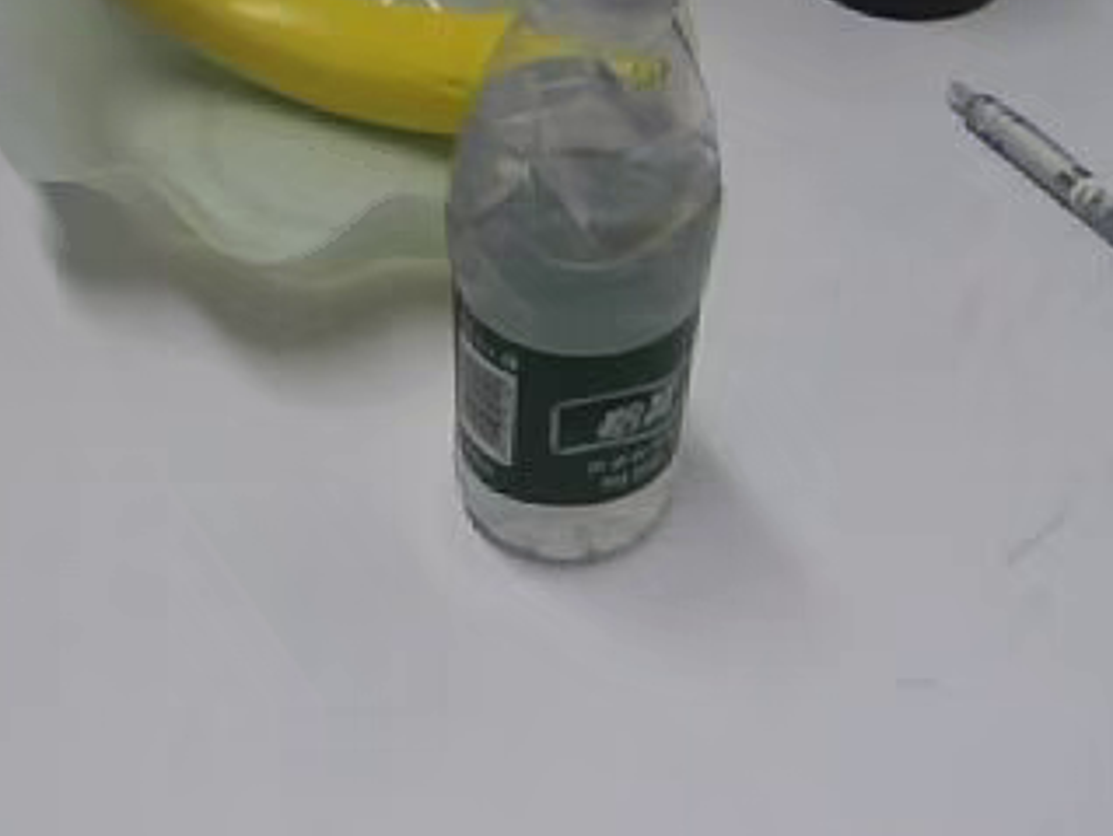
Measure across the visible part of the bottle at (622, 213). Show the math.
Physical span ≈ 5.6 cm
Edges: (454, 184), (716, 229)
Span in the image = √((716 - 454)² + (229 - 184)²) = 266 px
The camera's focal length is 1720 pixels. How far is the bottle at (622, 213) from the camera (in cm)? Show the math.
Distance from the camera = focal length · physical span / span in the image = 1720 · 5.6 / 266 = 36.2 cm
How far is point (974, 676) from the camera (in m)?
0.423
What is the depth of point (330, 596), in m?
0.426
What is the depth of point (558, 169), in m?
0.349
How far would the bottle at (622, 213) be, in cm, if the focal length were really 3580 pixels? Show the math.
Distance from the camera = focal length · physical span / span in the image = 3580 · 5.6 / 266 = 75.4 cm
